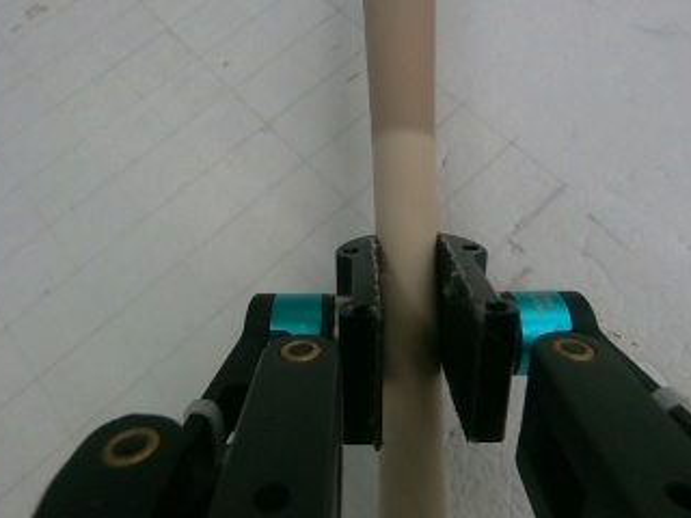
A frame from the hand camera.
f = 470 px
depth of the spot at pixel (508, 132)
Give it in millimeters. Estimated at 138 mm.
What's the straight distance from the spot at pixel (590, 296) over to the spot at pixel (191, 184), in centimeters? Approximately 11.7 cm.
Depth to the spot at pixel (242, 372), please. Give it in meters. Approximately 0.075 m.
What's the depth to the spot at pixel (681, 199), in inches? Roughly 4.9 in.
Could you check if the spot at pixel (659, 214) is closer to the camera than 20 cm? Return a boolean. True
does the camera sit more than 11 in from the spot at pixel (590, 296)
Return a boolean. False
